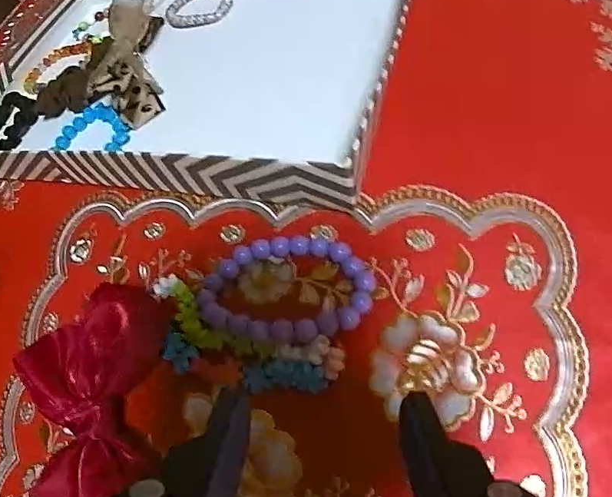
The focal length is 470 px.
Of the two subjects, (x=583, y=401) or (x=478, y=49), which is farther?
(x=478, y=49)

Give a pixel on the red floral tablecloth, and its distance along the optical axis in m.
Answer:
[533,126], 0.231 m

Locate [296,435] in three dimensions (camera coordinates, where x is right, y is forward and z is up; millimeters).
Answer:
(-4, 178, -75)

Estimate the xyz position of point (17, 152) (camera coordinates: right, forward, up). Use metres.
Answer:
(-0.179, 0.248, 0.062)

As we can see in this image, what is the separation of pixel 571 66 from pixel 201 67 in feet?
0.81

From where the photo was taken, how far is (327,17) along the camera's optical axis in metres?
0.31

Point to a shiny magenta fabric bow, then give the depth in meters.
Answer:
[87, 379], 0.183 meters

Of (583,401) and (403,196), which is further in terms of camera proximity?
(403,196)

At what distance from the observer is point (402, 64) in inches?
10.66

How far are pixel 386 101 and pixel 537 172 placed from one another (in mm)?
93

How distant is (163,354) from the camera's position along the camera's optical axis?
0.658ft

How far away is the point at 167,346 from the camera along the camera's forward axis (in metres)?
0.20

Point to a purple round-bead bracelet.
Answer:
(287, 287)

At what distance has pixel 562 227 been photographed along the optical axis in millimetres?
199

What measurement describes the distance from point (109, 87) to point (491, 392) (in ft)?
0.88

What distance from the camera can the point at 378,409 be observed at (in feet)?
0.58

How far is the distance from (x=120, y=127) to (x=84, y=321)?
13.9cm

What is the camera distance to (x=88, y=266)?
0.24m

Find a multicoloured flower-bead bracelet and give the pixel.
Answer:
(249,359)

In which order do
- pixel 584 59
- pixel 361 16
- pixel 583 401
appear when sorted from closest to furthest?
pixel 583 401, pixel 584 59, pixel 361 16

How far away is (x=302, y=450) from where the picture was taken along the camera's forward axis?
0.17 m
